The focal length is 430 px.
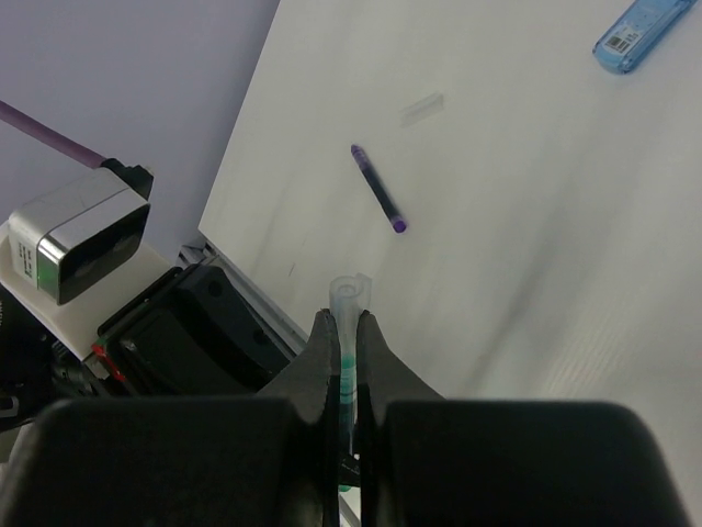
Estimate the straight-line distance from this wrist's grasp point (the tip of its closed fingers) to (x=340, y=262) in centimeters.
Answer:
24.9

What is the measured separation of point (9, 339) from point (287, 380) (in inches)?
7.52

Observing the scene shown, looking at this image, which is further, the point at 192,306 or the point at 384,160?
the point at 384,160

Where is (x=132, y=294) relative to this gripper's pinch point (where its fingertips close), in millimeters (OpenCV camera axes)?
(-100, -7, 45)

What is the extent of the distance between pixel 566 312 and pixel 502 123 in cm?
13.9

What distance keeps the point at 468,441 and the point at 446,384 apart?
0.272 m

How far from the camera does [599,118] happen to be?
0.251 m

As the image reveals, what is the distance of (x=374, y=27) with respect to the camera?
43.0 cm

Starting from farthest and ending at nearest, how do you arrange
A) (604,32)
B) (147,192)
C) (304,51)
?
(304,51) → (604,32) → (147,192)

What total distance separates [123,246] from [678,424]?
0.260 meters

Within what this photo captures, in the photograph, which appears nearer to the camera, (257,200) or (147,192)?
(147,192)

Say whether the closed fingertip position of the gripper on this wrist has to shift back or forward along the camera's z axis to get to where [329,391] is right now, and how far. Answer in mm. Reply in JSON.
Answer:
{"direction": "back", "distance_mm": 67}

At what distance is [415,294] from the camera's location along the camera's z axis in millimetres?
326

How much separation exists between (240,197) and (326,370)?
516mm

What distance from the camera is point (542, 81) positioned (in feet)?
0.926

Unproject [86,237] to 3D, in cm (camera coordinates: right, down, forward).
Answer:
(-9.4, -1.1, 14.8)

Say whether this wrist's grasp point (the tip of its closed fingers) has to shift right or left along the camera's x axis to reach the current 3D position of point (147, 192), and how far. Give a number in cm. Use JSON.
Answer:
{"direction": "left", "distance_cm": 8.7}

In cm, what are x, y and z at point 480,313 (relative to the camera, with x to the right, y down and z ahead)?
(8.3, 3.0, 28.3)

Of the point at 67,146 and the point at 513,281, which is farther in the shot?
the point at 513,281

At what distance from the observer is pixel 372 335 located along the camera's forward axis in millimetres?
119

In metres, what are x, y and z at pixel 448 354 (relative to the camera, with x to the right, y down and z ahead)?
(0.064, 0.059, 0.295)

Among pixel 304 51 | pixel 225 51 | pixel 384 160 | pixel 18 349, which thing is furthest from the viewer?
pixel 225 51

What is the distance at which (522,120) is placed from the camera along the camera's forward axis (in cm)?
28.8

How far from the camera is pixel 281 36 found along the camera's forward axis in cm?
58.4

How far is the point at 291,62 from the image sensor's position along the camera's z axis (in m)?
0.547

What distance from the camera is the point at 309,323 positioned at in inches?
16.25
